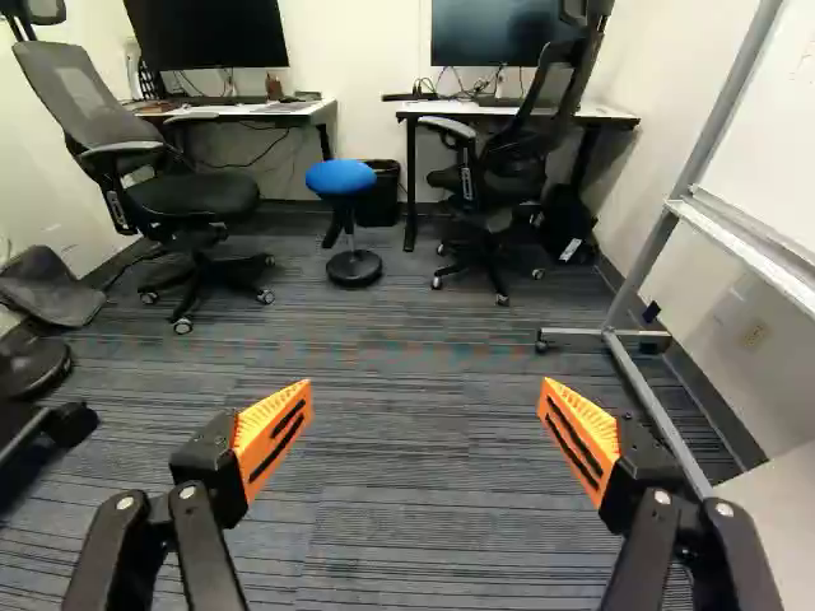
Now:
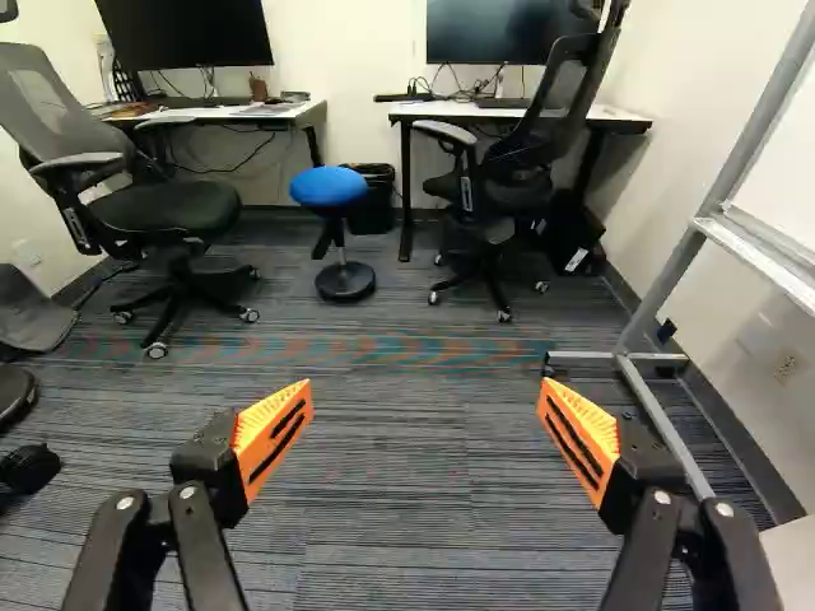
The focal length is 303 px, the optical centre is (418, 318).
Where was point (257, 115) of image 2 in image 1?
[274, 112]
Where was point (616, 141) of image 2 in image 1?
[609, 138]
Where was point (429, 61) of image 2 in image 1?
[434, 63]
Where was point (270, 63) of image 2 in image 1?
[286, 64]
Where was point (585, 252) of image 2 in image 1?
[578, 242]
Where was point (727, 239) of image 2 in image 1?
[697, 220]
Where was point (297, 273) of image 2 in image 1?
[309, 260]
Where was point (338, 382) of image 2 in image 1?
[348, 355]
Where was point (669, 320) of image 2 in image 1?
[654, 302]
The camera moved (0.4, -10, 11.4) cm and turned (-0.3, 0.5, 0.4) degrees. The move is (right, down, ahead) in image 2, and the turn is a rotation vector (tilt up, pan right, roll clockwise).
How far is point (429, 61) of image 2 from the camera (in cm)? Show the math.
In image 1: (434, 63)
Lens distortion: small
With the camera's turn undone = (434, 63) rotated by (0.3, -0.5, -0.4) degrees = (430, 60)
Shift in x = 430 - 429 = 1 px, too small to triangulate
Depth by eye ≈ 153.8 cm
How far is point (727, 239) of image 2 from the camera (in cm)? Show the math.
In image 1: (697, 220)
Lens distortion: too large to triangulate
Depth by eye ≈ 70.5 cm
